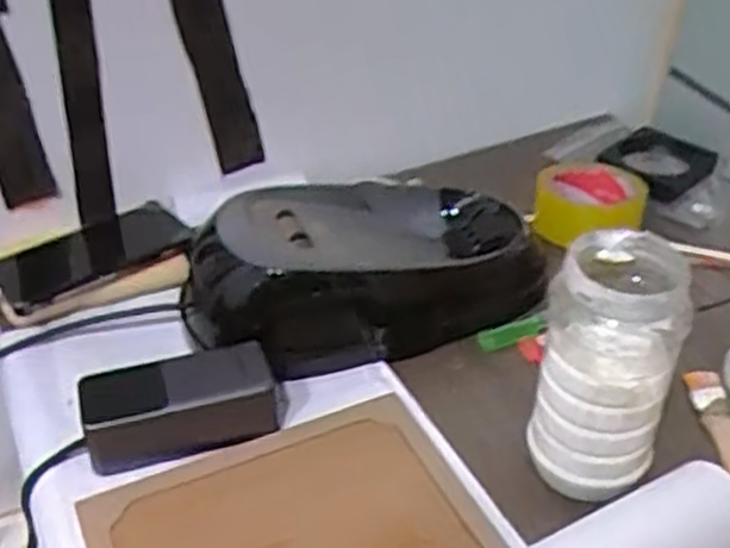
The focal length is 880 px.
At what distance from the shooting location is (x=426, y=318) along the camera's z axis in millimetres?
689

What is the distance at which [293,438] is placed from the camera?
2.002 ft

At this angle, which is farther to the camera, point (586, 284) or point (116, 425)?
point (116, 425)

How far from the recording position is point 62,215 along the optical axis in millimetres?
733

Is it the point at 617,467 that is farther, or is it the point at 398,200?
the point at 398,200

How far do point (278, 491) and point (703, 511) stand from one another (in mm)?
261

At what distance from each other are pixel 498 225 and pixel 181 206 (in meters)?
0.309

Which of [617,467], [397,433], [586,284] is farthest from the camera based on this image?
[397,433]

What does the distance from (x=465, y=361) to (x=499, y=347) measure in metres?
0.031

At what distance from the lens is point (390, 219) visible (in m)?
0.732

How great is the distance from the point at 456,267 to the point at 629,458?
0.212 m

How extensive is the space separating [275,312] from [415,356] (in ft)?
0.373

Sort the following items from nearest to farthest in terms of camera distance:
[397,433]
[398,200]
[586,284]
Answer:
[586,284], [397,433], [398,200]

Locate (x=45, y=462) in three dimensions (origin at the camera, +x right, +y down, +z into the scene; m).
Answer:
(-0.215, 0.127, 0.591)

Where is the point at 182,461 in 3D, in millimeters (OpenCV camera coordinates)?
(-124, 128, 597)

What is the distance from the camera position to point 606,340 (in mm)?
497

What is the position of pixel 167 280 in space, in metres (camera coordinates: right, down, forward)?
(-0.162, 0.005, 0.719)

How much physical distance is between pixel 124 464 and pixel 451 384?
0.248 metres

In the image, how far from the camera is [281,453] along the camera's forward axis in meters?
0.601

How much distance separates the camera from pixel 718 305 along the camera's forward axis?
72.8cm

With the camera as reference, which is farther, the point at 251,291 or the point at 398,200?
the point at 398,200

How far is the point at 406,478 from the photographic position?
57.7cm

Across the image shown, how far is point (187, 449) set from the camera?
60.4 centimetres
